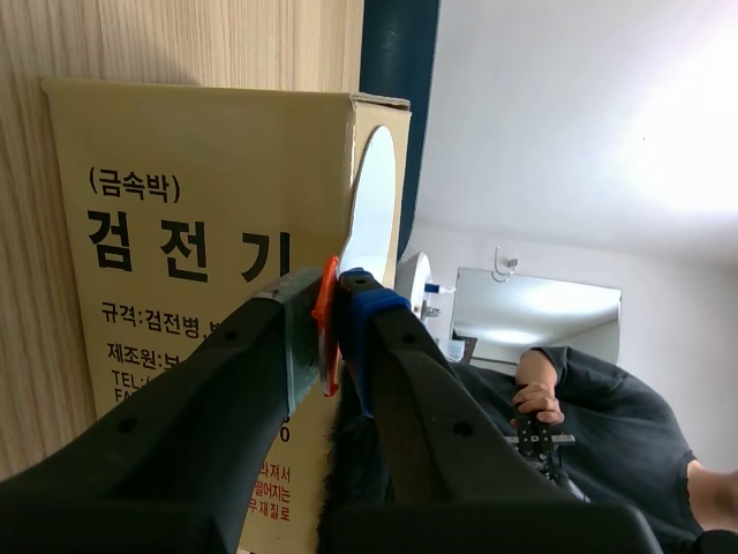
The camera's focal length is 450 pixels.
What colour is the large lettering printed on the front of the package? The large lettering is black.
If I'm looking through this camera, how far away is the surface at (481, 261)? 2.743 m
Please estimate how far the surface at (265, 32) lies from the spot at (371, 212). 0.197 m
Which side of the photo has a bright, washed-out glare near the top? The right side
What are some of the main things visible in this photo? Cardboard box, gripper, mirror, person's arm, wood-grain surface
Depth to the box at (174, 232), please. 0.146 m
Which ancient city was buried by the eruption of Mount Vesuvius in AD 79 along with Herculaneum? Pompeii
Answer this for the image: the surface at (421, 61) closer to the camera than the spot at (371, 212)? no
